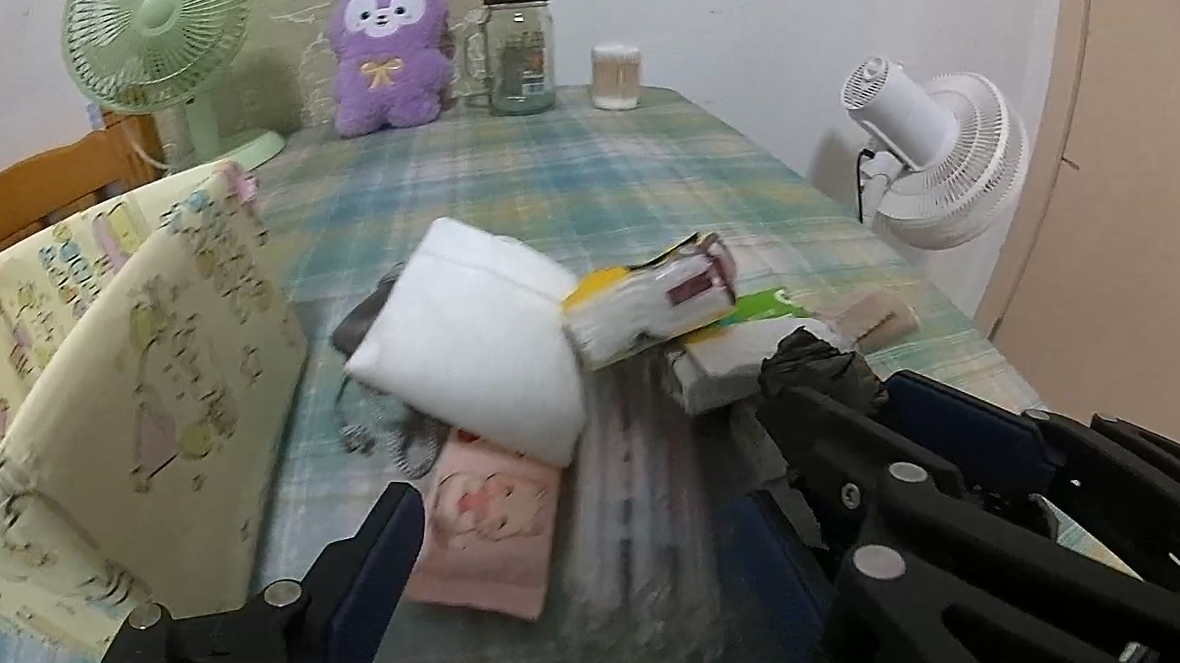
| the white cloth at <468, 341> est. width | 6.2cm |
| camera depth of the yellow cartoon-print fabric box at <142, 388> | 9.1cm |
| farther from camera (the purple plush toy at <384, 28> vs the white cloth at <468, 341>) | The purple plush toy |
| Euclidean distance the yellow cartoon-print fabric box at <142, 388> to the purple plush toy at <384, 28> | 51.2cm |
